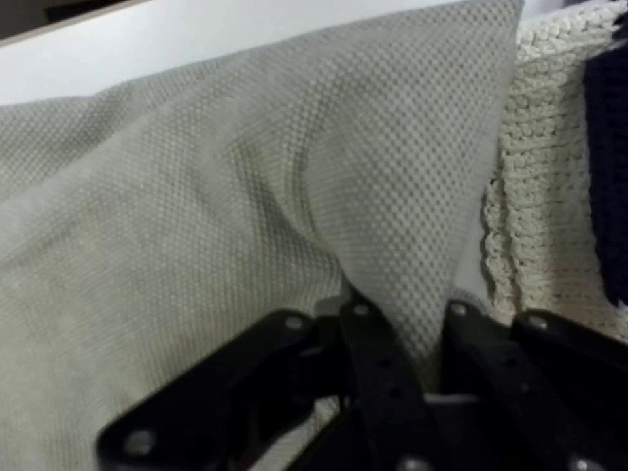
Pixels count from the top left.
How far away does the white table at (34, 71) sit from the point where this was shot in centimeters? Just the number. 19.9
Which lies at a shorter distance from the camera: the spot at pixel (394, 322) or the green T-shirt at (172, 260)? Not visible.
Between the spot at pixel (205, 266) and the spot at pixel (395, 330), which is nearer the lens? spot at pixel (395, 330)
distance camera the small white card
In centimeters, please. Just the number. Not in view.
Checking: how far is the cream-and-navy knit at (553, 171) from the spot at pixel (622, 333) in centimeters? Just the number. 9.0
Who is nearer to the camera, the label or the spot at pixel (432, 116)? Not in view.
